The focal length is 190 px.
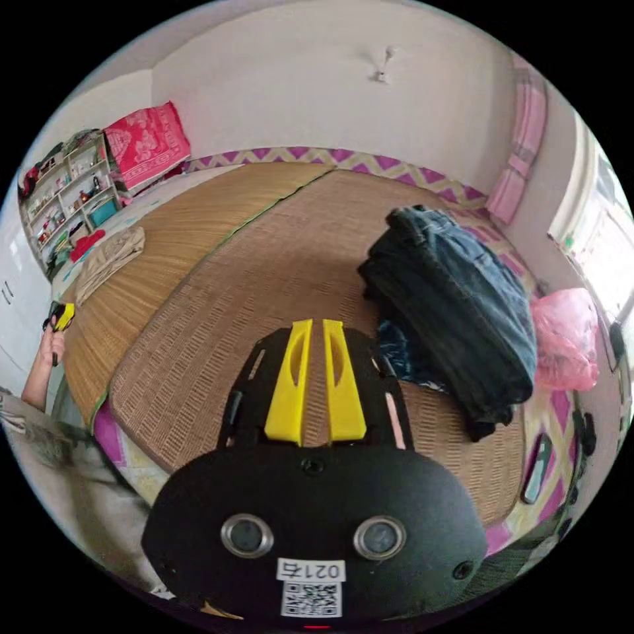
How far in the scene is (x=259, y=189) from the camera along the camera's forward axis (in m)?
1.00

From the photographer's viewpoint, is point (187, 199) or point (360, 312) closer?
point (360, 312)

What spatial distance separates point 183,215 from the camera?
2.629ft

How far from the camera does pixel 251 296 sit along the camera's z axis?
0.46 meters

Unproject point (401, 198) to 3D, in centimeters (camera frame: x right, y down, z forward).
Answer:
(56.1, -84.5, 104.7)

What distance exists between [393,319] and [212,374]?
15.34 inches

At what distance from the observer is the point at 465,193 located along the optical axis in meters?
1.25

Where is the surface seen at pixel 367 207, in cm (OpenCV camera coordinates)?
(25.4, -61.3, 87.3)

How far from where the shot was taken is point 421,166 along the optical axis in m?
1.26

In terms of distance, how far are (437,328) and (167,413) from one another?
1.871 ft

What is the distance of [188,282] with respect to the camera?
0.49 metres

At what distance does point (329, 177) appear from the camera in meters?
1.22

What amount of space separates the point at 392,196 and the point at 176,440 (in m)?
1.54

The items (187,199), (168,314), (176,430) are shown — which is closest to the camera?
(176,430)

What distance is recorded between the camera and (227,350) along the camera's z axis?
374 mm

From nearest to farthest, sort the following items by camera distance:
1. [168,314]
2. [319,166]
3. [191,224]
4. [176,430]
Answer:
[176,430]
[168,314]
[191,224]
[319,166]

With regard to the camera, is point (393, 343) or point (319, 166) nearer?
point (393, 343)

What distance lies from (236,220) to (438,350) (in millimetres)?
886

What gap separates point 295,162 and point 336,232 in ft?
5.70

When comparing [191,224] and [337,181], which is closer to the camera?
[191,224]

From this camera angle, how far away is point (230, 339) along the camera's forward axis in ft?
1.28

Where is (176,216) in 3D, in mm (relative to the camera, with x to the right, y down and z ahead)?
(-838, -616, 804)

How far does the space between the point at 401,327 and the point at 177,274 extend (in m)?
0.67
